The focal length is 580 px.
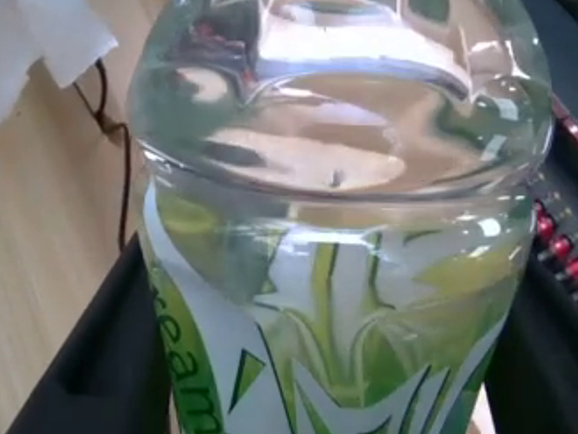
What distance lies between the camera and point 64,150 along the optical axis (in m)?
0.435

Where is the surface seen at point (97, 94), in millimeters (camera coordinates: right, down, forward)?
(-187, -118, 566)

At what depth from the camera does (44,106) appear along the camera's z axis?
458mm

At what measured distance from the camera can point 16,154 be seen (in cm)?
37.7

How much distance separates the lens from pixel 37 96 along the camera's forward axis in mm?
456

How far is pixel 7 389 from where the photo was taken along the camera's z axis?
249 millimetres

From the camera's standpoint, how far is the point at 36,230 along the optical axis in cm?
34.1

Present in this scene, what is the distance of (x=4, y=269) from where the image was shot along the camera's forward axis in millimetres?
295

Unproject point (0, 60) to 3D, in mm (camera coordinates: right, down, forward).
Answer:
(-157, -84, 316)

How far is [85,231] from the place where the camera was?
387 mm

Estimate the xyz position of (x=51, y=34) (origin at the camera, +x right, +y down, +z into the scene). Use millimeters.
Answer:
(-143, -109, 351)

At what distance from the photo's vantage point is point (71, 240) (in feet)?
1.201

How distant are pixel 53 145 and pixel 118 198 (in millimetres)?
65
